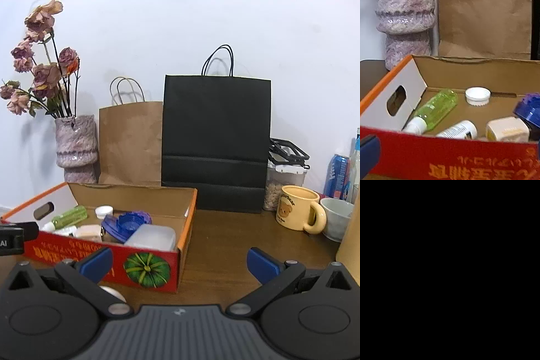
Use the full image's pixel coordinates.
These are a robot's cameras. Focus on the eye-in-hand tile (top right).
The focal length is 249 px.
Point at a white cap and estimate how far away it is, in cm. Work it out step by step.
Pixel: (478, 95)
Edge pixels: (465, 96), (490, 96)
Apparent span = 490 − 465 = 25 px
True span ≈ 4.2 cm
Distance from the camera = focal length × true span / apparent span = 249 × 4.2 / 25 = 41.8 cm
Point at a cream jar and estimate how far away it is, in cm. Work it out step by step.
Pixel: (508, 129)
Edge pixels: (486, 128), (529, 129)
Apparent span = √((529 − 486)² + (129 − 128)²) = 43 px
True span ≈ 5.0 cm
Distance from the camera = focal length × true span / apparent span = 249 × 5.0 / 43 = 29.0 cm
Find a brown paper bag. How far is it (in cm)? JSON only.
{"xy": [485, 4], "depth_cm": 50.1}
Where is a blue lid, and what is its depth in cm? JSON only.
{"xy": [538, 115], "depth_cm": 30.2}
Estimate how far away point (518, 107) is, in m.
0.310
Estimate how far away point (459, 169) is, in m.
0.232
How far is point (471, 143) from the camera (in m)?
0.214
